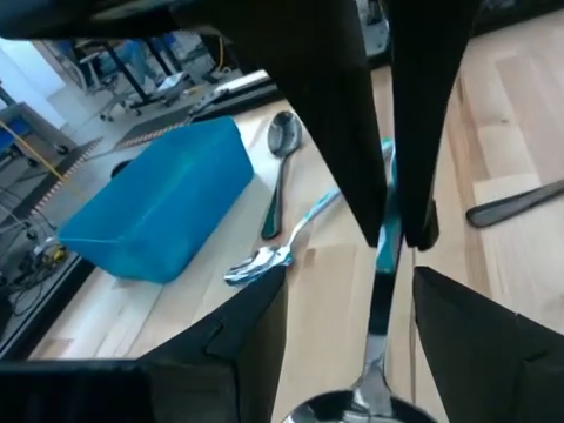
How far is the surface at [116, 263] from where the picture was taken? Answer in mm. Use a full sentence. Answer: From the look of it, the surface at [116, 263] is 365 millimetres from the camera.
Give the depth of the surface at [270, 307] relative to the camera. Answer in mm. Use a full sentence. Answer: The estimated depth of the surface at [270, 307] from the camera is 80 millimetres.
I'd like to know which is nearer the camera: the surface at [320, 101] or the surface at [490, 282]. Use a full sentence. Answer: Measured from the camera, the closer of the surface at [320, 101] and the surface at [490, 282] is the surface at [320, 101].
